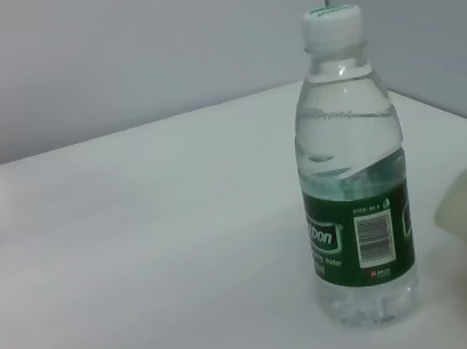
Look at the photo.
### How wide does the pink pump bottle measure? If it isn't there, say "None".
None

